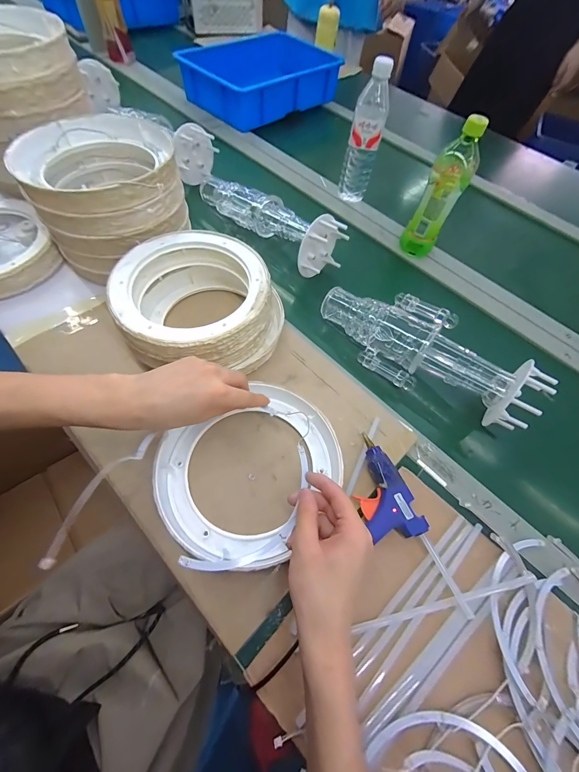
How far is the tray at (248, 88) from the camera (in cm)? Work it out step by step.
Edge pixels: (184, 92), (342, 61)
Physical size ~ 45.9 cm
Size in the image = sqrt((342 - 184)**2 + (92 - 61)**2) = 161 px
Focal length ~ 310 px
Depth = focal length * physical size / size in the image = 310 * 45.9 / 161 = 88.4 cm
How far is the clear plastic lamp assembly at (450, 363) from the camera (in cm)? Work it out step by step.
Edge pixels: (321, 303), (541, 413)
Physical size ~ 36.4 cm
Size in the image = sqrt((541 - 321)**2 + (413 - 303)**2) = 246 px
Depth = focal length * physical size / size in the image = 310 * 36.4 / 246 = 45.9 cm
